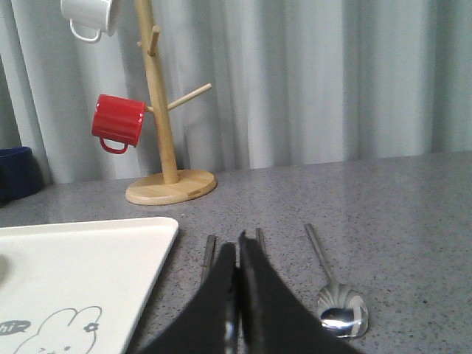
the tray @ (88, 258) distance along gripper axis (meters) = 0.243
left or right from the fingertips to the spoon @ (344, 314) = right
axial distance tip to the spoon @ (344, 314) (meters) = 0.120
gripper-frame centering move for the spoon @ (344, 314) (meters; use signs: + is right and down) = [0.078, 0.126]
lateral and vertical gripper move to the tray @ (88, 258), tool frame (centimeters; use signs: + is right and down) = [-16.4, 16.3]
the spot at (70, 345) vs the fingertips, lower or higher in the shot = lower
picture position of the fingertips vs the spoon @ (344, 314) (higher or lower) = higher
